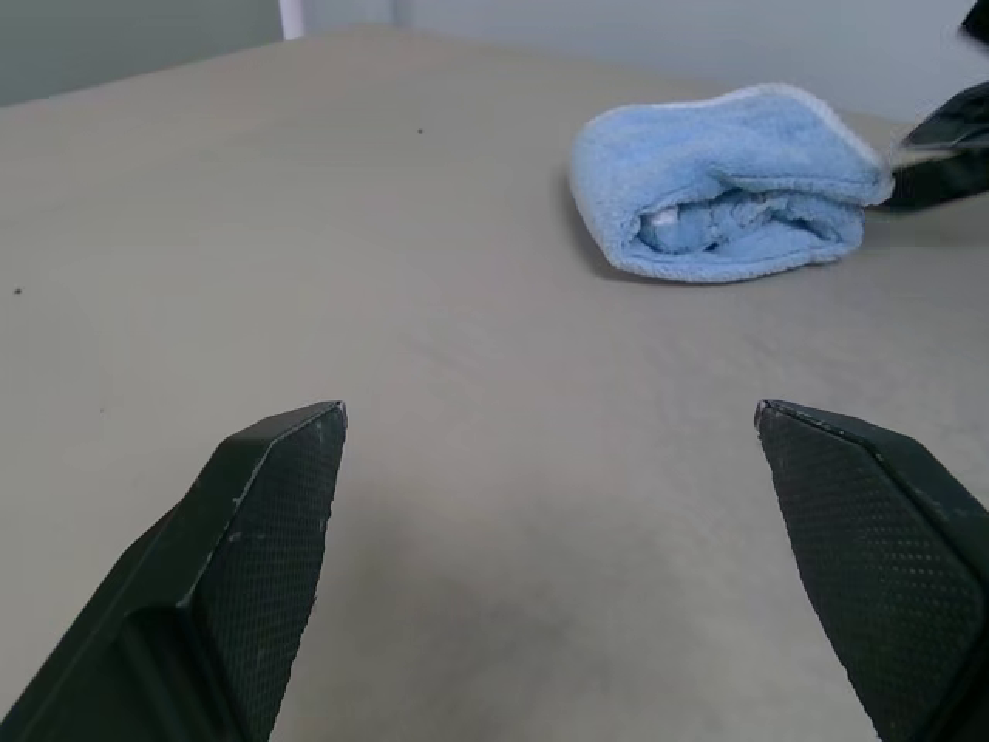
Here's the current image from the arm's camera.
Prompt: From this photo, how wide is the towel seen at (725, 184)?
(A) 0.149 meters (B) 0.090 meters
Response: (A) 0.149 meters

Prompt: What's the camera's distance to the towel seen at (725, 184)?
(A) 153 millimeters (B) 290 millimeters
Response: (B) 290 millimeters

